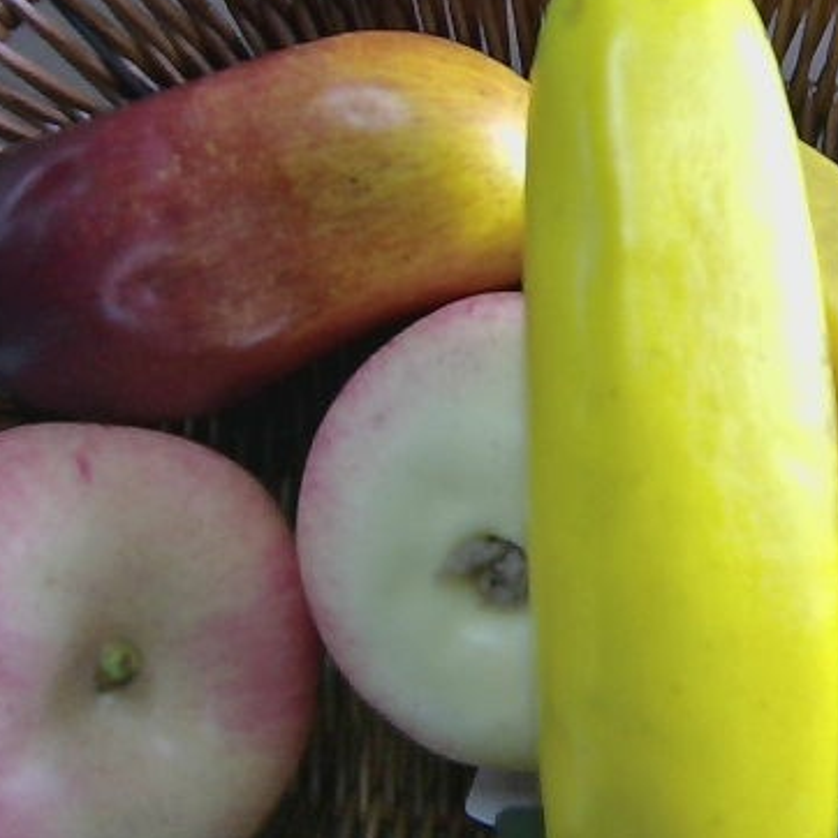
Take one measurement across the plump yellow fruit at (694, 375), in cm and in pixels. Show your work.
Real size ≈ 3.0 cm
Edges: (532, 377), (828, 375)
Apparent size = √((828 - 532)² + (377 - 375)²) = 296 px
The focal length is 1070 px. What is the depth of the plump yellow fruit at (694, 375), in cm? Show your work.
Depth = focal length · real size / apparent size = 1070 · 3.0 / 296 = 10.8 cm
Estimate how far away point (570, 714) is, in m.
0.105
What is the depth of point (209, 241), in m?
0.178
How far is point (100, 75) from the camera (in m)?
0.215
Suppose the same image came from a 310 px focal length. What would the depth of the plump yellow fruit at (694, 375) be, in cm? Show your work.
Depth = focal length · real size / apparent size = 310 · 3.0 / 296 = 3.1 cm
